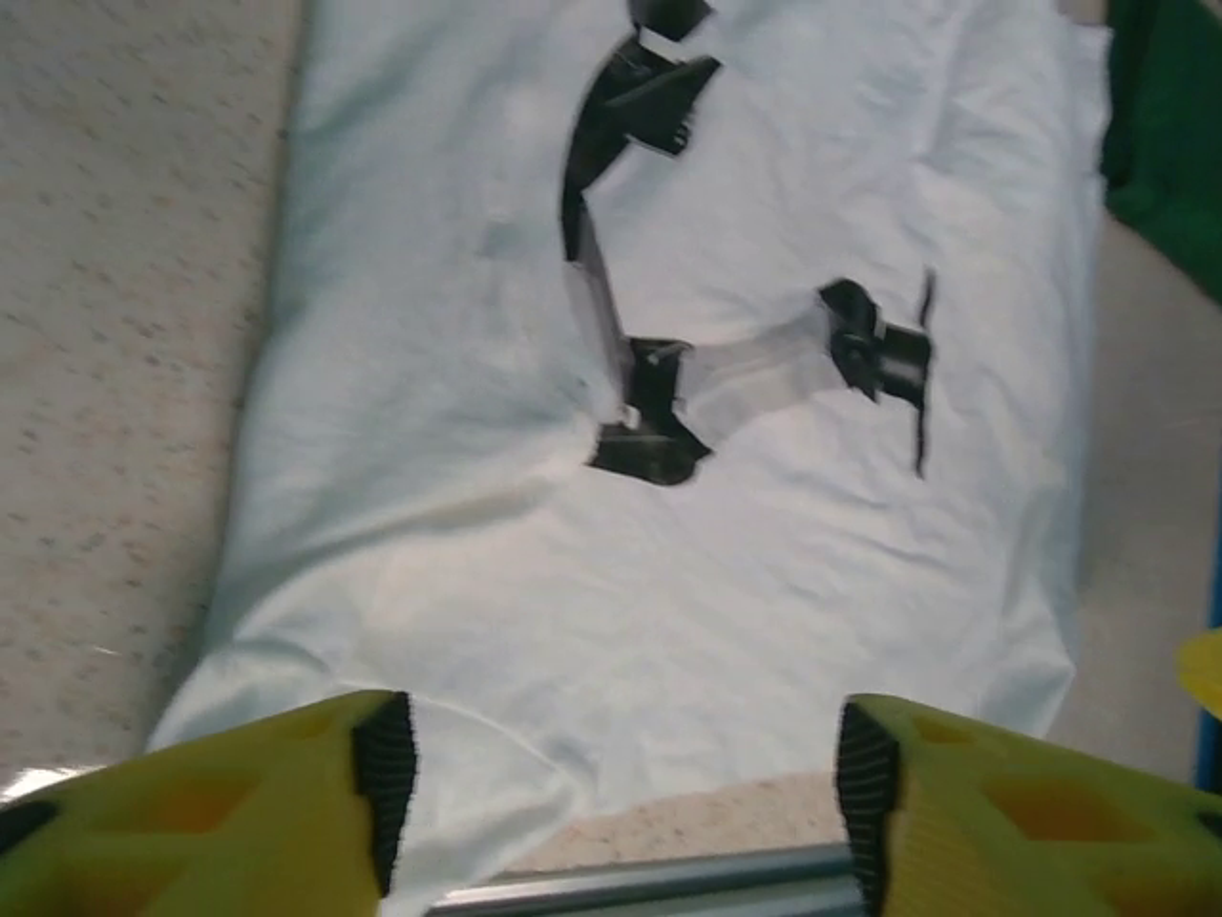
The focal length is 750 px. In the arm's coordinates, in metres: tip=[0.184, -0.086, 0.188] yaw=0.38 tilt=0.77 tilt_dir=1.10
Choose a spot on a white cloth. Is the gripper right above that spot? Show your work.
White cloth: at (608, 640)
Going straight down, the gripper lands at: (299, 566)
Error right in the picture ≈ 0.120 m
Error up in the picture ≈ -0.039 m
Picture right, in the arm's axes = (cos(yaw), sin(yaw)) = (cos(0.38), sin(0.38)) = (0.929, 0.371)
Picture up, in the arm's axes = (-sin(yaw), cos(yaw)) = (-0.371, 0.929)
Move = error right · picture right + error up · picture up = 0.120 · (0.929, 0.371) + (-0.039) · (-0.371, 0.929) = (0.126, 0.008) m
Goal = tip + move = (0.184, -0.086) + (0.126, 0.008) = (0.310, -0.078) m
Length of the move = √(0.126² + 0.008²) = 0.126 m
Lined up (within 0.02 m)? 0.126 ≥ 0.02, so no
